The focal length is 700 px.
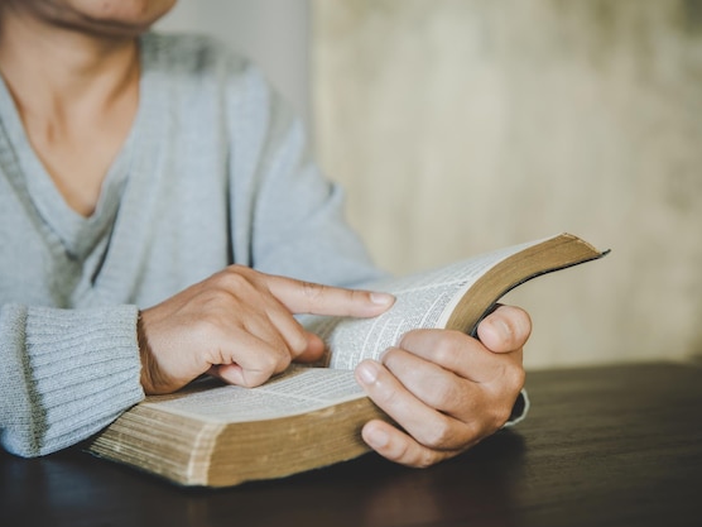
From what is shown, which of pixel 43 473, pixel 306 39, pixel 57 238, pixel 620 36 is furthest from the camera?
pixel 620 36

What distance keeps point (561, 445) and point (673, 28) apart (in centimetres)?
196

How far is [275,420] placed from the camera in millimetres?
416

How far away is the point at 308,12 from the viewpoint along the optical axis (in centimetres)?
166

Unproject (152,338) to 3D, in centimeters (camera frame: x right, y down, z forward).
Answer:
(-16, 6, 56)

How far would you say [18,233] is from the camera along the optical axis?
857mm

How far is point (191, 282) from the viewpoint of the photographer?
1008 millimetres

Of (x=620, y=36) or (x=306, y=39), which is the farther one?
(x=620, y=36)

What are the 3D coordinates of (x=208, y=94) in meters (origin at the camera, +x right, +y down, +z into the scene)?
(-0.21, -0.25, 1.06)

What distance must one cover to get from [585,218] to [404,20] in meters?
0.78

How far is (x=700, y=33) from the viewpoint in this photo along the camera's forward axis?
7.02 feet

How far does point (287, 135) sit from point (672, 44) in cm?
155

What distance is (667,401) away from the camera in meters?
0.75

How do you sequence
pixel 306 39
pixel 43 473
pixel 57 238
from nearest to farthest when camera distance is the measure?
pixel 43 473
pixel 57 238
pixel 306 39

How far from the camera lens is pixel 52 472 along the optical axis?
483mm

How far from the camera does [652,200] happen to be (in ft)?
6.91

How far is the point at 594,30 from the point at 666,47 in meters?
0.26

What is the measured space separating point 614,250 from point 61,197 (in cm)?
167

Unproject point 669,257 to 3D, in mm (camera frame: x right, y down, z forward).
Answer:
(971, -19, 2126)

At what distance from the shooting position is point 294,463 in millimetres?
431

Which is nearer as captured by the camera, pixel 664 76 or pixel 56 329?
pixel 56 329

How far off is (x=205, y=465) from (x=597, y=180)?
1.87 meters

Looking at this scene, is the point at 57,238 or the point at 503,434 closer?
the point at 503,434
